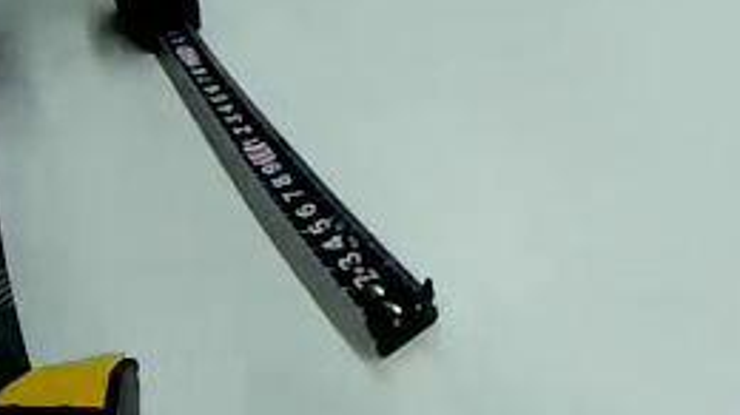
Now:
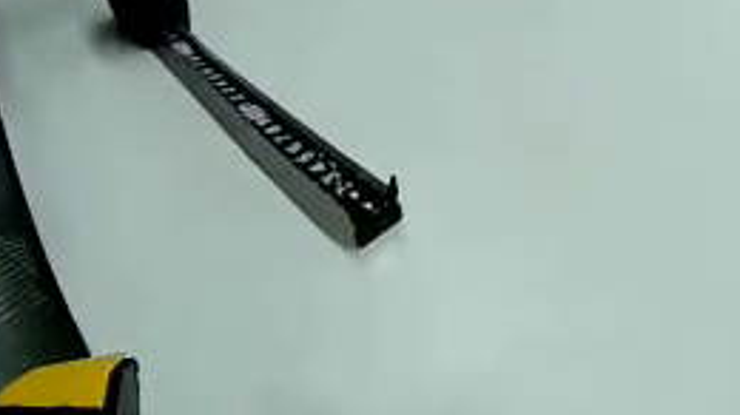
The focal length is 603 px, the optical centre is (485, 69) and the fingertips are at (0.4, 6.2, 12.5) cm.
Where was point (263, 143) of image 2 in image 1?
[265, 191]
